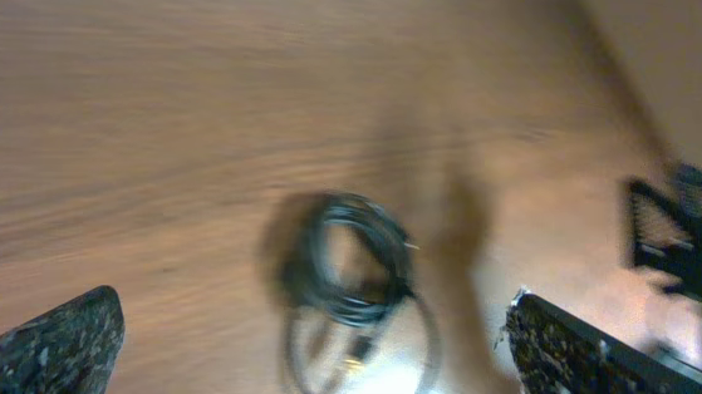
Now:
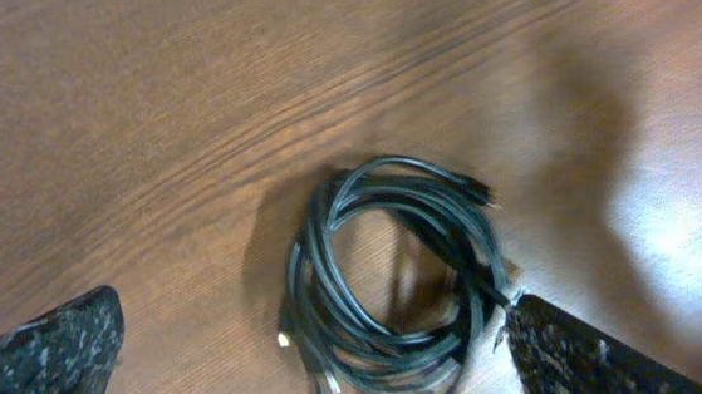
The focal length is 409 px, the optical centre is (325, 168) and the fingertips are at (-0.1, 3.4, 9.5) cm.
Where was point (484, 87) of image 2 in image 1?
[415, 181]
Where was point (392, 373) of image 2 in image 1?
[346, 314]
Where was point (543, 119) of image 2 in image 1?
[442, 209]
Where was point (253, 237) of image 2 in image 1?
[270, 220]
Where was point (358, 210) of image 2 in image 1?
[338, 222]
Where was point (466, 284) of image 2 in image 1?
[391, 282]
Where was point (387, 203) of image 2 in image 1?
[356, 224]
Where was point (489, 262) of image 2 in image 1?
[404, 275]
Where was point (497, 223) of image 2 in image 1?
[412, 257]
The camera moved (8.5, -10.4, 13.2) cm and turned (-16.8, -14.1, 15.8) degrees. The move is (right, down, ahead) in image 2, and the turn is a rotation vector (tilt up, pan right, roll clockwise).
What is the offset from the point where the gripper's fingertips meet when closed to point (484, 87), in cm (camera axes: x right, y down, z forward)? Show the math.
Match in image 1: (415, 181)
Lens distortion: small
With the camera's turn undone = (415, 181) rotated by (16.8, 14.1, -15.8) degrees = (518, 10)
Shift in y = 10 - 87 = -77 px
Pixels from centre = 10 - 168 = -158 px
Depth = (focal length * move down - pixels from centre * move ahead) / shift = (409 * (-10.4) - (-158) * 13.2) / (-77) = (-4253.6 - (-2085.6)) / (-77) = -2168 / (-77) = 28.2 cm
Right of the camera = (x - centre x) * depth / focal length = (484 - 325) * 28.2 / 409 = 11.0 cm
Down from the camera = (y - centre y) * depth / focal length = (87 - 168) * 28.2 / 409 = -5.6 cm
Offset = (right, down, depth) - fingertips = (11.0, -5.6, 28.2) - (-0.1, 3.4, 9.5) = (11.1, -9.0, 18.7) cm
Between the fingers? no
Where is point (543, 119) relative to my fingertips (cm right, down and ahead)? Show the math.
Match in image 1: (442, 209)
Lens distortion: small
With the camera's turn undone = (442, 209) rotated by (16.8, 14.1, -15.8) degrees = (556, 33)
Shift in y = 33 - 119 = -86 px
Pixels from centre = 33 - 168 = -135 px
Depth = (focal length * move down - pixels from centre * move ahead) / shift = (409 * (-10.4) - (-135) * 13.2) / (-86) = (-4253.6 - (-1782)) / (-86) = -2471.6 / (-86) = 28.7 cm
Right of the camera = (x - centre x) * depth / focal length = (543 - 325) * 28.7 / 409 = 15.3 cm
Down from the camera = (y - centre y) * depth / focal length = (119 - 168) * 28.7 / 409 = -3.4 cm
Offset = (right, down, depth) - fingertips = (15.3, -3.4, 28.7) - (-0.1, 3.4, 9.5) = (15.4, -6.8, 19.2) cm
Between the fingers? no
